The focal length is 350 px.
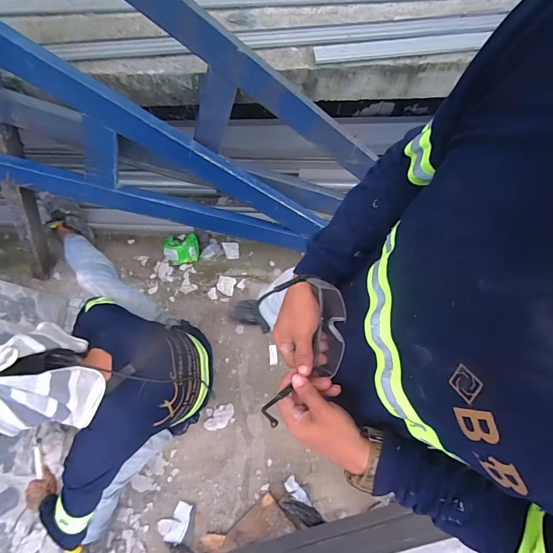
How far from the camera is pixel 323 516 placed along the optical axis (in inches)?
47.53

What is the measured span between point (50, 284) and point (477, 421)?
5.343 feet

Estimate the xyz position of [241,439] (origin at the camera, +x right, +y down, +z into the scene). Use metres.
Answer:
(-0.128, 0.609, 1.316)

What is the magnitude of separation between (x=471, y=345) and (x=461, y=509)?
0.821 feet

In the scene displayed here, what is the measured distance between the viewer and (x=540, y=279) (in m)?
0.18

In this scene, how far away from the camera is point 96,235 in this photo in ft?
5.00

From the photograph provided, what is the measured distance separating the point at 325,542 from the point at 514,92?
966mm

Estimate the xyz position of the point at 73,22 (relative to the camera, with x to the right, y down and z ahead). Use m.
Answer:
(-0.532, -0.667, 0.954)

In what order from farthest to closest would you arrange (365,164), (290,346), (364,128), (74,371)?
(364,128) → (365,164) → (74,371) → (290,346)

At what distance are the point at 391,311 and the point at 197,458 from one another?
48.13 inches

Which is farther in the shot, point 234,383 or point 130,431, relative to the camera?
point 234,383

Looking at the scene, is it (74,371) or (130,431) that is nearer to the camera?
(74,371)

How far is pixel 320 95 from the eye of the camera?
3.351 ft

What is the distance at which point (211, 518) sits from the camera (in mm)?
1229

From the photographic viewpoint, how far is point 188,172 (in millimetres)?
1028

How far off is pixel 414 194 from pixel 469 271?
218 mm

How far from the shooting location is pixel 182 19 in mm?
752

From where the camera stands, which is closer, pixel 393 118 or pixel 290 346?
pixel 290 346

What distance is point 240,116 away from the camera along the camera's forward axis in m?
1.56

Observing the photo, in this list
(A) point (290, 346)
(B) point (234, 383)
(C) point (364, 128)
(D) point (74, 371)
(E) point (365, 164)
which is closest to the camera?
(A) point (290, 346)

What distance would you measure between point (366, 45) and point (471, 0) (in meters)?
0.37

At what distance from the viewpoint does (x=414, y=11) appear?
0.99 m

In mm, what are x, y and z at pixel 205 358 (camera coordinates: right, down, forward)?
(-212, 251, 1081)
